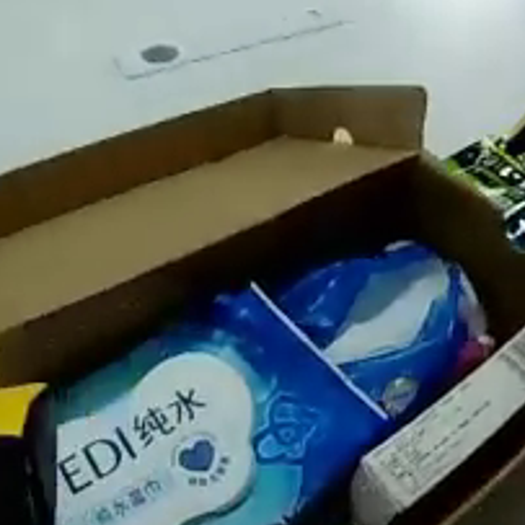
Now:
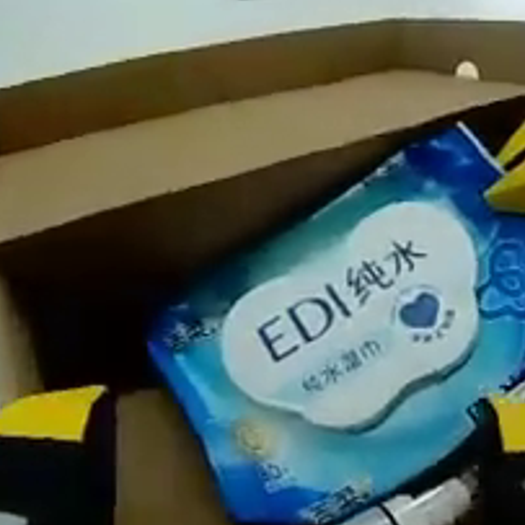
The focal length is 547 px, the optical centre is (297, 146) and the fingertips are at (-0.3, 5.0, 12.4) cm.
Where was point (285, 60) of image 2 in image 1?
[171, 145]
